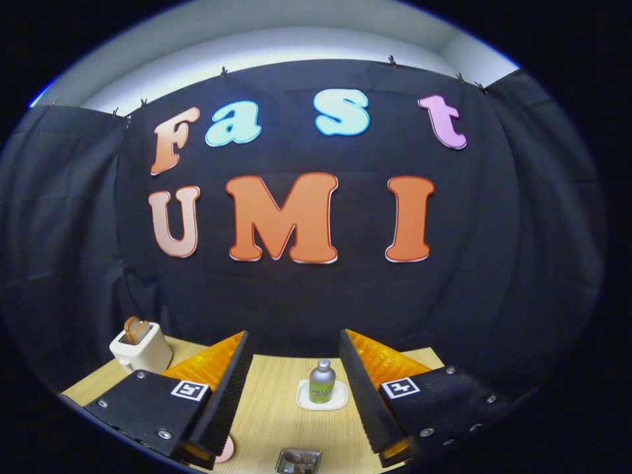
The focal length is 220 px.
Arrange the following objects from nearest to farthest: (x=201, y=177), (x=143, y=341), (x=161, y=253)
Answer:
(x=143, y=341) < (x=201, y=177) < (x=161, y=253)

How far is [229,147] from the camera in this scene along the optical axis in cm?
60.3

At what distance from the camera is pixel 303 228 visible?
2.003 feet

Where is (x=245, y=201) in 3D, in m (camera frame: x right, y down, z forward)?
(-0.211, -0.124, 0.618)

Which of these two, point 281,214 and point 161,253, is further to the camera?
point 161,253

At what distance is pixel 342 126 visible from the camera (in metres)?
0.553

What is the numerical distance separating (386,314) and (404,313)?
0.068 m

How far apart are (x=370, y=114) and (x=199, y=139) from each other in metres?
0.582

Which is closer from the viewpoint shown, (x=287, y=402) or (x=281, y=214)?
(x=287, y=402)

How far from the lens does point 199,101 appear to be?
1.997 ft

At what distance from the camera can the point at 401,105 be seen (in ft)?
1.732

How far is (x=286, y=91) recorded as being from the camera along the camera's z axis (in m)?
0.561

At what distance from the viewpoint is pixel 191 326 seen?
0.764 meters

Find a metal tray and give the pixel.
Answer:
(298, 461)

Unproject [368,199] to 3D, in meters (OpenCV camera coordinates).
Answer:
(0.147, -0.118, 0.578)

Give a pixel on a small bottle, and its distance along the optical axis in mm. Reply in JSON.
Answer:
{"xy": [322, 380], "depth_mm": 354}

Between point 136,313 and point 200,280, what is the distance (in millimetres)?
494

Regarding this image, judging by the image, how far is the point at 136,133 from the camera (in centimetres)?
65.5

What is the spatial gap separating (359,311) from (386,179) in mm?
467
